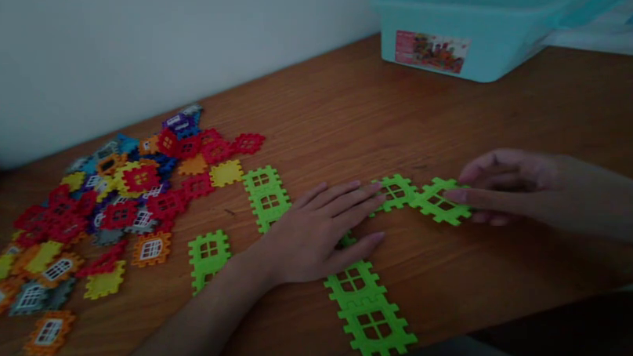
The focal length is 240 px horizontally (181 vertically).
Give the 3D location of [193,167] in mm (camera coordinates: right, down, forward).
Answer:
(-202, -22, 377)

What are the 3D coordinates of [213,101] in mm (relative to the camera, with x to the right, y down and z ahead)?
(-229, -226, 511)

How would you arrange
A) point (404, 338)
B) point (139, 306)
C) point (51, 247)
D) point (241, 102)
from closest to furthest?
point (404, 338)
point (139, 306)
point (51, 247)
point (241, 102)

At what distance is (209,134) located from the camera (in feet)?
1.370

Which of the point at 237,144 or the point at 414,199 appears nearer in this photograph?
the point at 414,199

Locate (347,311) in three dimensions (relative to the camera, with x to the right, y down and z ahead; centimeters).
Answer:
(2.6, 16.1, 23.0)

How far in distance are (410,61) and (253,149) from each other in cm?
32.5

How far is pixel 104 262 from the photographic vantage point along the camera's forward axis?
0.300m

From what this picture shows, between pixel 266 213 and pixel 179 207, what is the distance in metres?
0.136

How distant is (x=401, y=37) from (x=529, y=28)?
15.5cm

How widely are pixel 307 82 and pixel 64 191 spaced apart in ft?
1.720

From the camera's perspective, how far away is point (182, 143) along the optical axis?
1.333ft

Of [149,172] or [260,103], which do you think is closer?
[149,172]

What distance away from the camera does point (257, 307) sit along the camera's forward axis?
240 millimetres

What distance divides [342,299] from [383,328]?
4.1cm

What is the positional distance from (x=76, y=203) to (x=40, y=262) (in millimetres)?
119

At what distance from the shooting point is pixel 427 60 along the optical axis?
396mm

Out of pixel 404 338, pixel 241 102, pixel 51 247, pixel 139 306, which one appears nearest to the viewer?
pixel 404 338

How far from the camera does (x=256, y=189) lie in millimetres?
330

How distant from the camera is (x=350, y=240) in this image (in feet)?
0.878

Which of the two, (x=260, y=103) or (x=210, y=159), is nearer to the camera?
(x=210, y=159)

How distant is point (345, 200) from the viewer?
272 mm

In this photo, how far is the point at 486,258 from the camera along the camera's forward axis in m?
0.243
